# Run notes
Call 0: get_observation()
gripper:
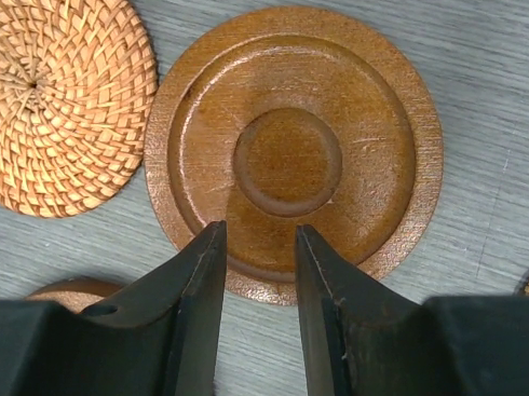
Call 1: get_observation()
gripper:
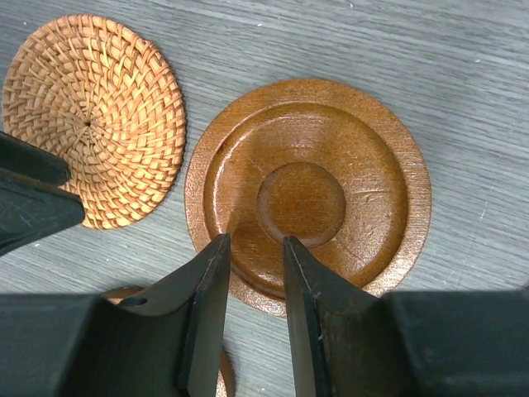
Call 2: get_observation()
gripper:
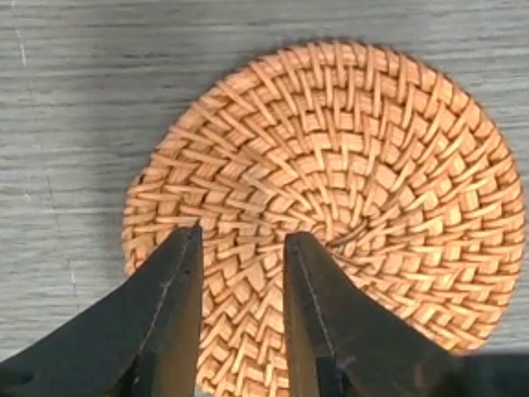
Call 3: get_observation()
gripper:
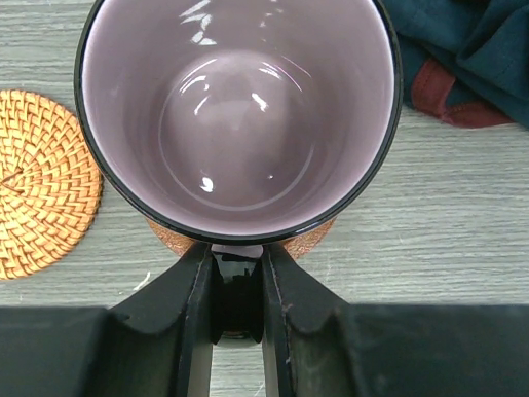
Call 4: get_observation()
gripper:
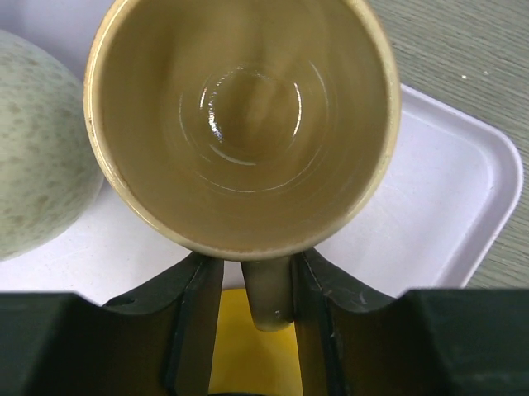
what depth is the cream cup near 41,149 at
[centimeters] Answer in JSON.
{"estimate_cm": 10.9}

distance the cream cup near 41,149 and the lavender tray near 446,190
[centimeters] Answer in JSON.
{"estimate_cm": 19.6}

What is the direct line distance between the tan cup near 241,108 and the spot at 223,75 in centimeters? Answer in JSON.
{"estimate_cm": 1.4}

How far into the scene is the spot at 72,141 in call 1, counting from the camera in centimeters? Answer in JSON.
{"estimate_cm": 16.8}

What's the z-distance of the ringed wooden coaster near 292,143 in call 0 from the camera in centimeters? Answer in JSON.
{"estimate_cm": 15.6}

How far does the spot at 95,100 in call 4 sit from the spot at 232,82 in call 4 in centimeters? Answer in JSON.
{"estimate_cm": 5.8}

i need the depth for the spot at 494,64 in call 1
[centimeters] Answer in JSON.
{"estimate_cm": 12.7}

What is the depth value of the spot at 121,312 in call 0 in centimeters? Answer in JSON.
{"estimate_cm": 7.2}

